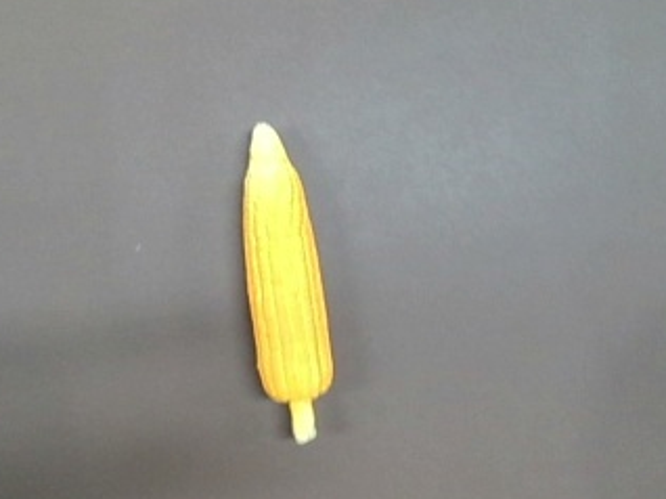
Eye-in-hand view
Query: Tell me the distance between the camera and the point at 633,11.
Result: 57.0 cm
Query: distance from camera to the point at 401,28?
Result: 56.1 cm
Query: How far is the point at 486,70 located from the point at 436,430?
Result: 24.9 cm
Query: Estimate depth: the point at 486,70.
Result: 56.5 cm
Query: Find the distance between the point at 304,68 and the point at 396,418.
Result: 24.9 cm
